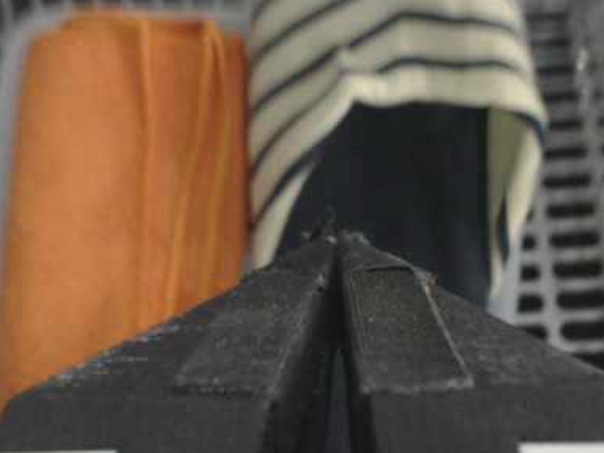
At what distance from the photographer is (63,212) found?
1.204 feet

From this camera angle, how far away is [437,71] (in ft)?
1.087

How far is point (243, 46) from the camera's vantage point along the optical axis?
39.0cm

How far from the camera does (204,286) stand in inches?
14.03

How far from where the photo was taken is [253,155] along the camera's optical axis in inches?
14.10

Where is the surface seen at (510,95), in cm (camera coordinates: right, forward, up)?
(6.9, 32.9, 4.3)

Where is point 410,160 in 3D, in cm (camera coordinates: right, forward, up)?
(4.0, 36.8, 2.4)

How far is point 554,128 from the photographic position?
0.460 m

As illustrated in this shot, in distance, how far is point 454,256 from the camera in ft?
1.168

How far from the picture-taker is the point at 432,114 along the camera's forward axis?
1.210 ft

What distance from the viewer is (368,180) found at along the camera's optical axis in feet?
1.204

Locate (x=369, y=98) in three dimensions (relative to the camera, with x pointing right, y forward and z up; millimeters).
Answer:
(22, 329, 42)
